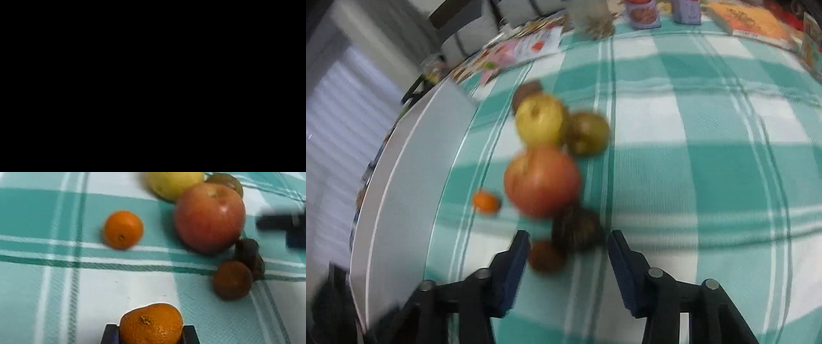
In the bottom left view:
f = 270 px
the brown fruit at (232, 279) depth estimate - 20.4 centimetres
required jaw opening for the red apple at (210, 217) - 6.5 centimetres
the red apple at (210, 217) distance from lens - 21.5 centimetres
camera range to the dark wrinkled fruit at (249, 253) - 22.3 centimetres
